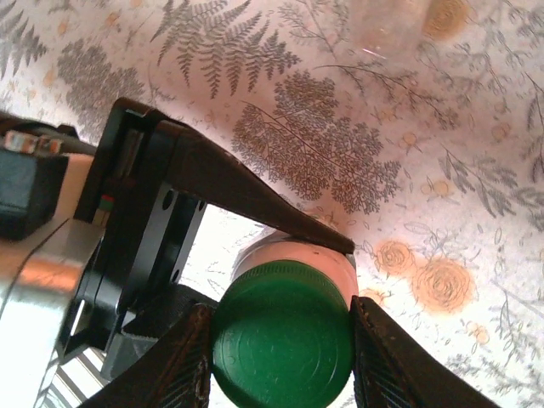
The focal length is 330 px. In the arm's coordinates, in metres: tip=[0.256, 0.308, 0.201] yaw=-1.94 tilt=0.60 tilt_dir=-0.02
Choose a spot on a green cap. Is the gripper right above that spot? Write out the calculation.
Green cap: at (285, 336)
Where the gripper would land: (280, 317)
Gap right in the image ≈ 0.003 m
Gap up in the image ≈ -0.003 m
Image right, in the arm's axes = (cos(yaw), sin(yaw)) = (cos(-1.94), sin(-1.94)) = (-0.361, -0.933)
Image up, in the arm's axes = (-sin(yaw), cos(yaw)) = (0.933, -0.361)
Move = gap right * image right + gap up * image up = 0.003 * (-0.361, -0.933) + (-0.003) * (0.933, -0.361) = (-0.004, -0.002) m
Target = tip + move = (0.256, 0.308) + (-0.004, -0.002) = (0.252, 0.306) m
Distance to move = sqrt((-0.004)^2 + (-0.002)^2) = 0.004 m
Lined up (within 0.02 m)? 0.004 < 0.02, so yes
